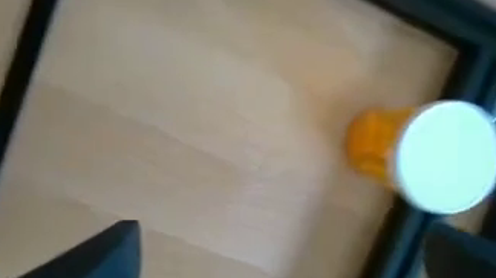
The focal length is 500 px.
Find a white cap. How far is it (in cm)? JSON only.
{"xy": [449, 159], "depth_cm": 19.5}
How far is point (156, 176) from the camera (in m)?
0.243
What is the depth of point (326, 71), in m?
0.251
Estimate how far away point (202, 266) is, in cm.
25.2
